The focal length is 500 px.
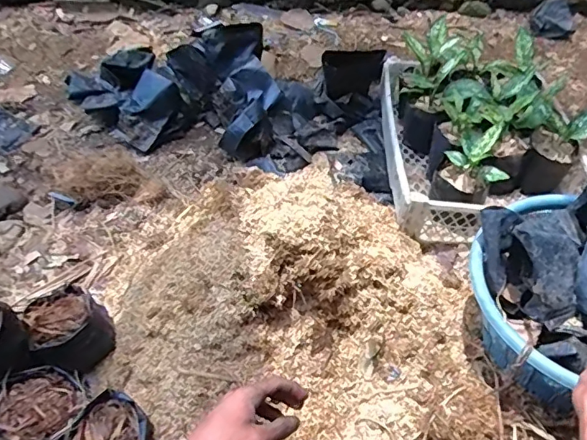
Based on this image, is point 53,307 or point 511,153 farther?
point 511,153

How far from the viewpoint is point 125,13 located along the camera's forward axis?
156.8 cm

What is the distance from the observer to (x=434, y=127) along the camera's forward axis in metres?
1.061

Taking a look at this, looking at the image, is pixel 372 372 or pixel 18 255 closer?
pixel 372 372

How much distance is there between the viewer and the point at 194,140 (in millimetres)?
1218

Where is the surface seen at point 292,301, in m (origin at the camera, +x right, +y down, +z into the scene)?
(0.001, 0.127, 0.762)

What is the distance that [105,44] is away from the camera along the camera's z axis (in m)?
1.505

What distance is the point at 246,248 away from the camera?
2.512 ft

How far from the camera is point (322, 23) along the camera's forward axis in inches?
60.23

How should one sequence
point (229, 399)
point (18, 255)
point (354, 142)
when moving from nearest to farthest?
point (229, 399), point (18, 255), point (354, 142)

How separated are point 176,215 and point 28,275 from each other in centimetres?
28.6

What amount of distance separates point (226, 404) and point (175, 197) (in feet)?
2.019

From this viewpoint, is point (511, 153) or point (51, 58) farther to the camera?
point (51, 58)

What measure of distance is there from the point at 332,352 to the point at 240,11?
1.158m

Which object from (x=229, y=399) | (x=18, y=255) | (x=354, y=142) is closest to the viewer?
(x=229, y=399)

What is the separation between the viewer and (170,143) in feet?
3.903

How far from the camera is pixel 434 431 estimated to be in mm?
697

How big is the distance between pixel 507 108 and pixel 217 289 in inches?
28.27

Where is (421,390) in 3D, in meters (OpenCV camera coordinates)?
(0.193, 0.257, 0.718)

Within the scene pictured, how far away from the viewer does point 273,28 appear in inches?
59.96

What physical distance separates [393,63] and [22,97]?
0.962 metres

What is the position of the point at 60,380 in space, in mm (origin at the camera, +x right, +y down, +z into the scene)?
(-338, 236, 755)

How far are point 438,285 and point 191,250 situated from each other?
431mm
